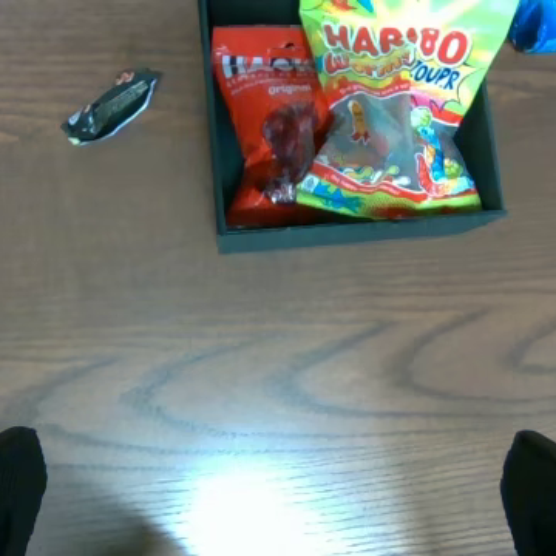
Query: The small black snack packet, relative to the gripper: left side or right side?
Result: Pretty sure it's left.
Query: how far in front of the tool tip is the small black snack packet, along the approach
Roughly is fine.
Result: 329 mm.
